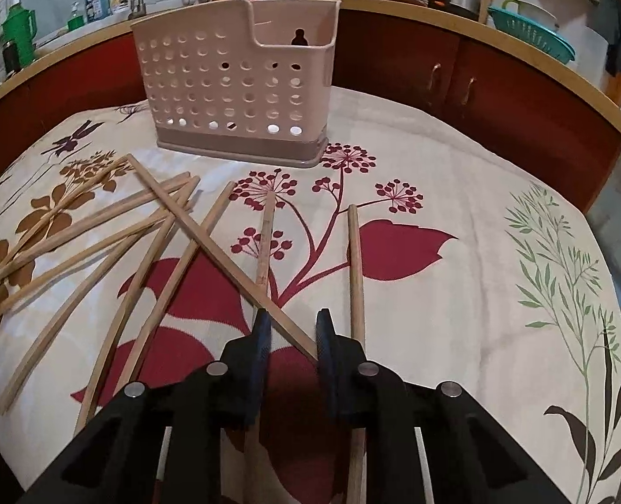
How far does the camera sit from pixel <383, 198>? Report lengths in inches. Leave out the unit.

8.3

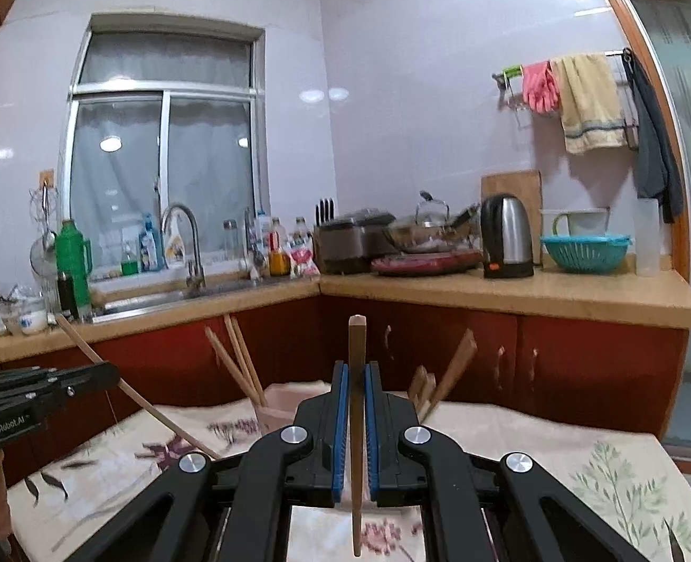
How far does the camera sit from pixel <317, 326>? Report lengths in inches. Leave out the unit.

45.9

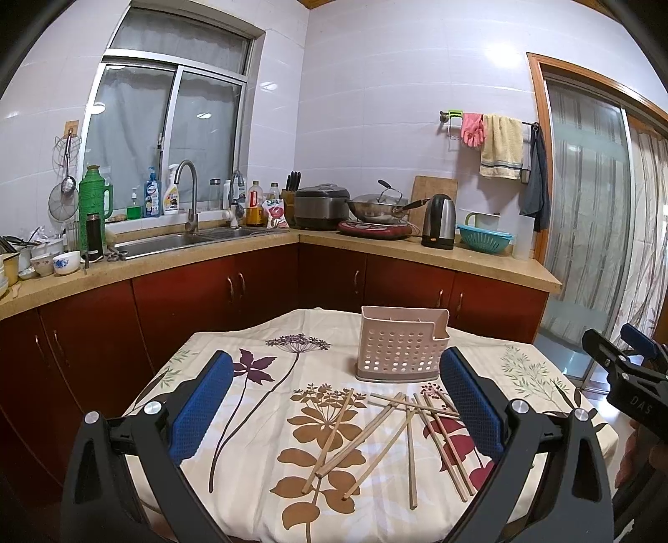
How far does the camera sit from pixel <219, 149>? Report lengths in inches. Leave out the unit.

56.5

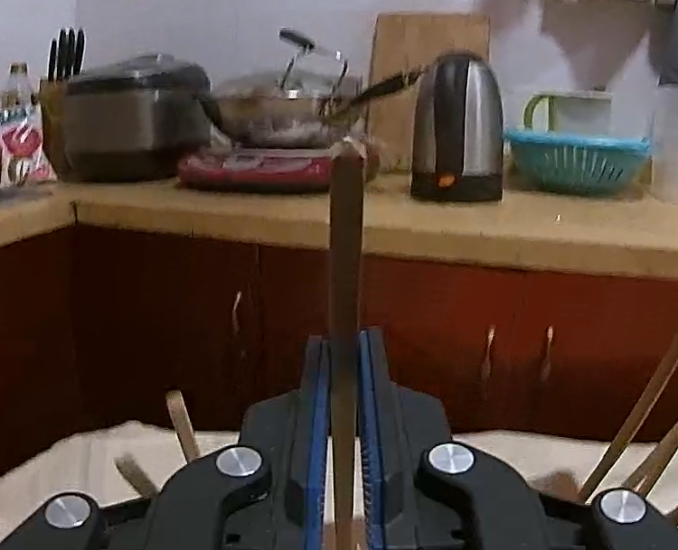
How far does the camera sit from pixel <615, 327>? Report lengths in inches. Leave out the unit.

25.1

